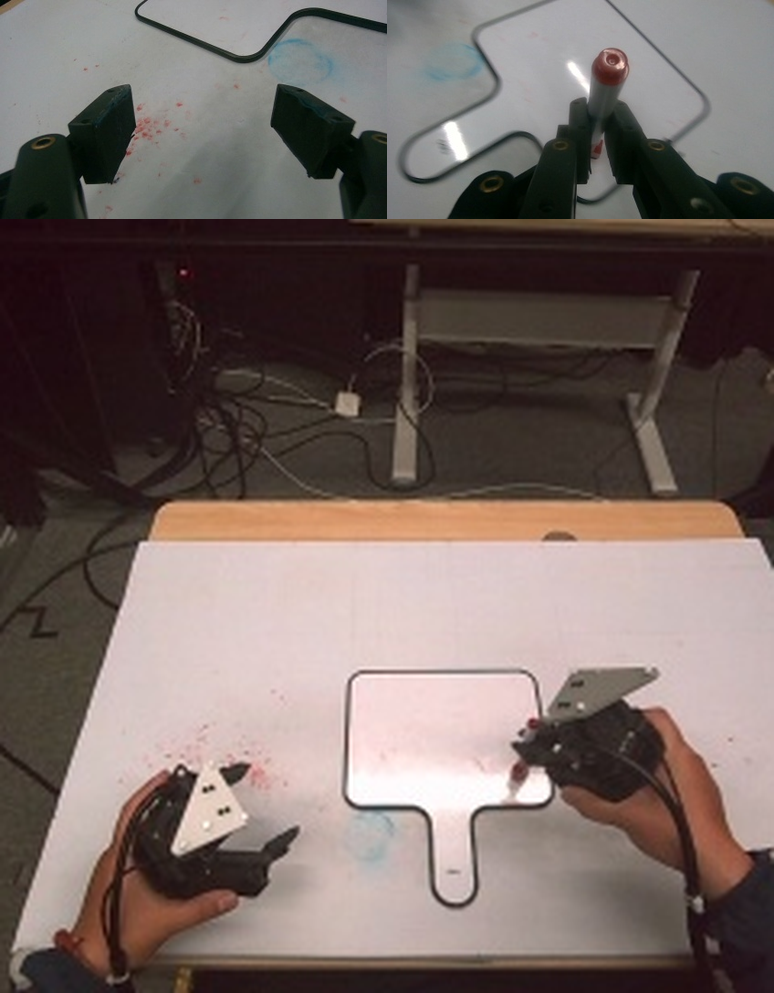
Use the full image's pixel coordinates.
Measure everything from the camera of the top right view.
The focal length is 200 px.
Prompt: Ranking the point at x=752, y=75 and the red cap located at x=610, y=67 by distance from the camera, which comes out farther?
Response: the point at x=752, y=75

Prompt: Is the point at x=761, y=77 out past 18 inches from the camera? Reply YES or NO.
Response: NO

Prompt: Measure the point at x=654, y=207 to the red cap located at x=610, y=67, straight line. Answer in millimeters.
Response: around 47 millimeters

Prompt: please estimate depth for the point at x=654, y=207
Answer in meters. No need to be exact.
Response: around 0.06 meters

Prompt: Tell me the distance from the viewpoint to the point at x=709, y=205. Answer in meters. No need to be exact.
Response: around 0.05 meters

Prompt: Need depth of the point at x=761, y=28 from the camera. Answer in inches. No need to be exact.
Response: around 10 inches

